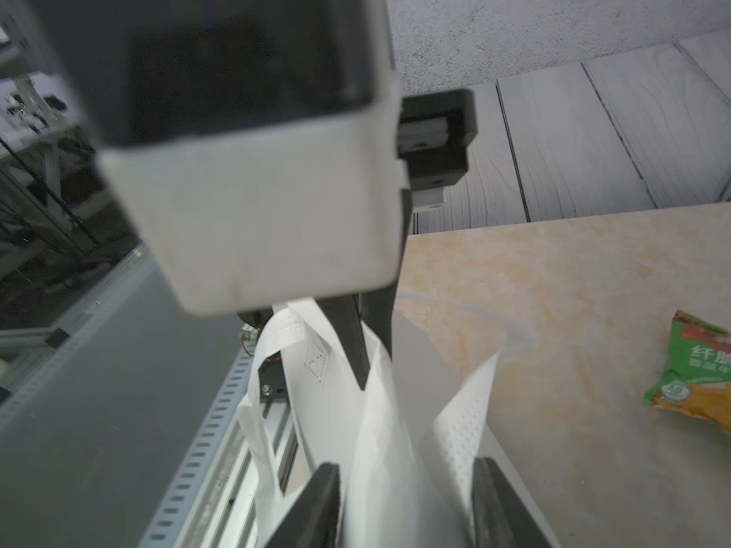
(1) How far in front of the end effector tip, along its axis, is the snack packet located at (729, 381)? Round it.
Solution: 0.16 metres.
(2) What left-right shift would put the TCP in line with the snack packet located at (729, 381)? Round it.
Solution: 0.31 metres to the right.
